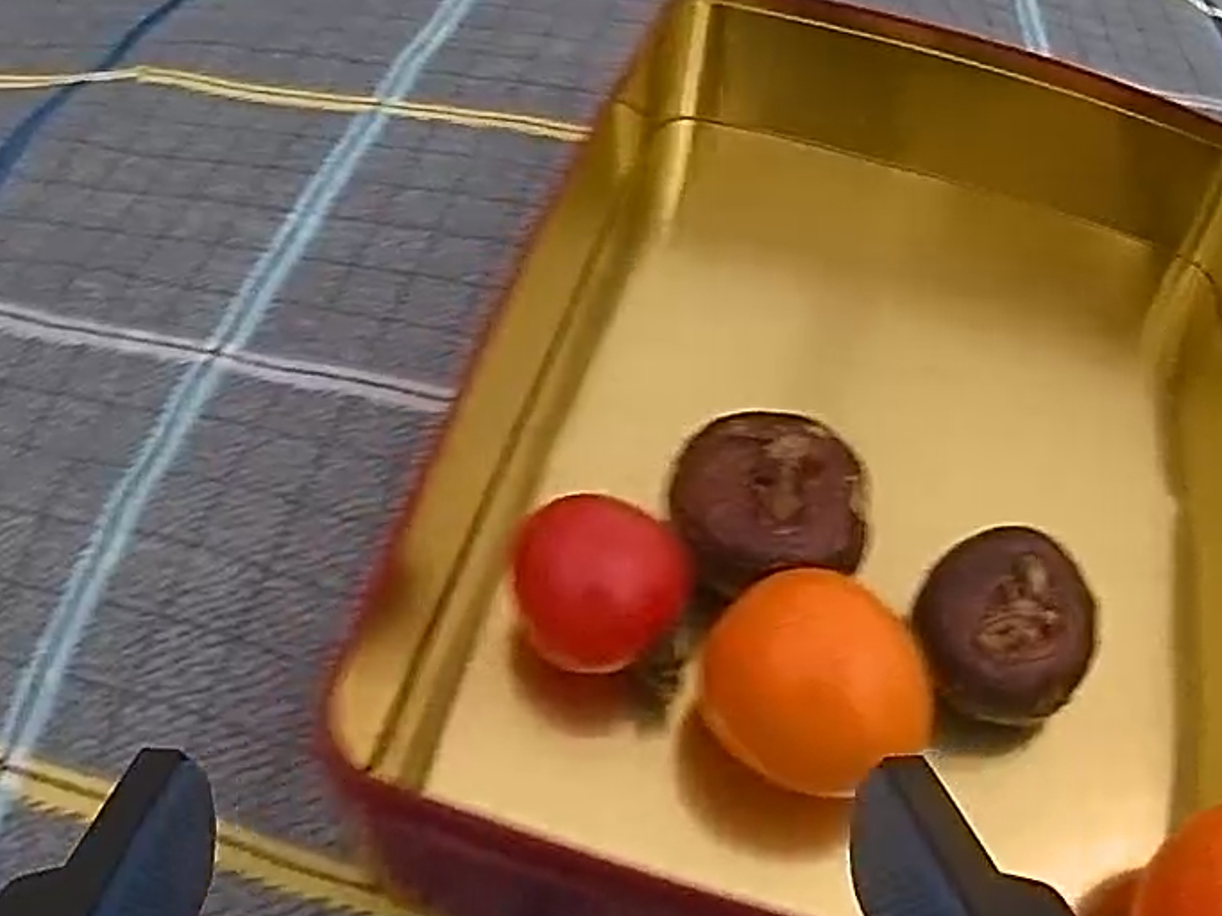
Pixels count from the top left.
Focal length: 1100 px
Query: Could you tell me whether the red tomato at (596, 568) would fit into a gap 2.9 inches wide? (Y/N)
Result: Y
